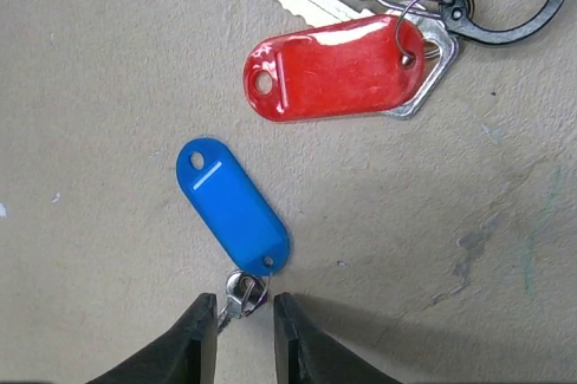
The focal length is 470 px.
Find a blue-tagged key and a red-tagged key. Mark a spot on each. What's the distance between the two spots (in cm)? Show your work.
Blue-tagged key: pixel (224, 195), depth ≈ 14.4 cm
Red-tagged key: pixel (337, 70), depth ≈ 11.7 cm
Difference in the image plane ≈ 4.1 cm
Depth difference = 14.4 - 11.7 = 2.7 cm
Distance = √(difference in the image plane² + depth difference²) = √(4.1² + 2.7²) = 4.9 cm
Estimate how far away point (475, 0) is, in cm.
10.3
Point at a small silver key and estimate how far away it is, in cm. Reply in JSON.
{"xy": [245, 288], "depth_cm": 15.5}
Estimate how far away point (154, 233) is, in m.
0.168
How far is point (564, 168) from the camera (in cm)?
10.6
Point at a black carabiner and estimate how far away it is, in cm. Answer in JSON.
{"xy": [455, 14], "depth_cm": 10.1}
